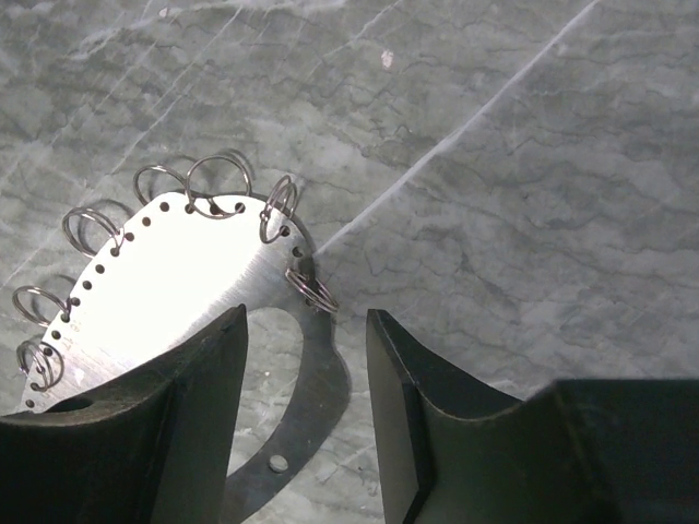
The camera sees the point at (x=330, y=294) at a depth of 17.8 cm.
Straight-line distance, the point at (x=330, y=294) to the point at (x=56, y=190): 11.5 cm.
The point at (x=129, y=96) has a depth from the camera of 16.7 cm.
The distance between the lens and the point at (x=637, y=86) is 15.3 cm.
